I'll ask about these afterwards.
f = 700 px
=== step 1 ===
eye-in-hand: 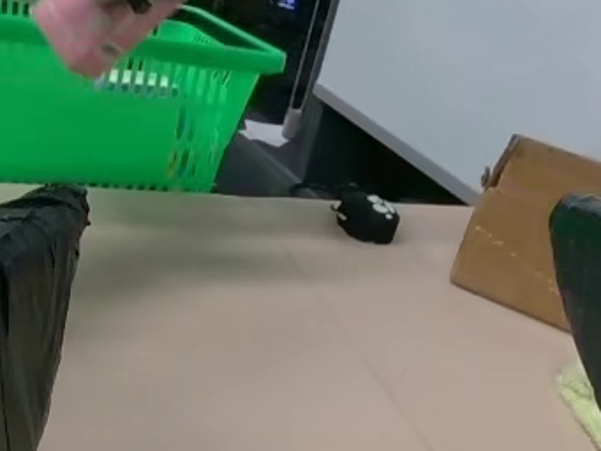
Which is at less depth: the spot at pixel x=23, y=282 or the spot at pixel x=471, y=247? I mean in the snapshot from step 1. spot at pixel x=23, y=282
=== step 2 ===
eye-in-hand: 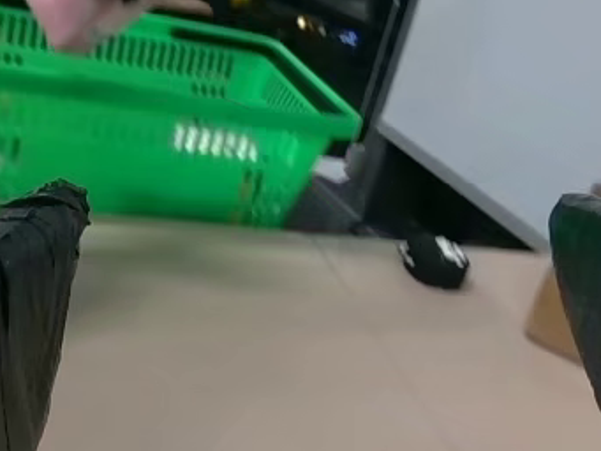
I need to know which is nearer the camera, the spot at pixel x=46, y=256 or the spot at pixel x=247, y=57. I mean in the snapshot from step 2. spot at pixel x=46, y=256
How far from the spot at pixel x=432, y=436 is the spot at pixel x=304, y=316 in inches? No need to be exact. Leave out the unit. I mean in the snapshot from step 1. 5
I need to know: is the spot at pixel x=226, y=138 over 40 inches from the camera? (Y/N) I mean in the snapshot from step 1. N
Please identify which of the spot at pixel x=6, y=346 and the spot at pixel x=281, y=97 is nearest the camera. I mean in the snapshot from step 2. spot at pixel x=6, y=346
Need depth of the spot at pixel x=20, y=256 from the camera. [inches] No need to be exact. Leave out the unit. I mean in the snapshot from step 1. 3
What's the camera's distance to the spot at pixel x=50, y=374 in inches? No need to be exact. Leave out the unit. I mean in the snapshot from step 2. 3
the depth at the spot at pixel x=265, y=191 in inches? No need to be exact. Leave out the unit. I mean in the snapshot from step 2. 26
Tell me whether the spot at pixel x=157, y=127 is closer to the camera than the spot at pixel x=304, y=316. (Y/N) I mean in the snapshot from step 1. N
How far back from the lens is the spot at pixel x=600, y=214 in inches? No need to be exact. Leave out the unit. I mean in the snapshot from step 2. 4
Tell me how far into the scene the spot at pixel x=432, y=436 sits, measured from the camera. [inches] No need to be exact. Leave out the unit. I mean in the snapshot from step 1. 17
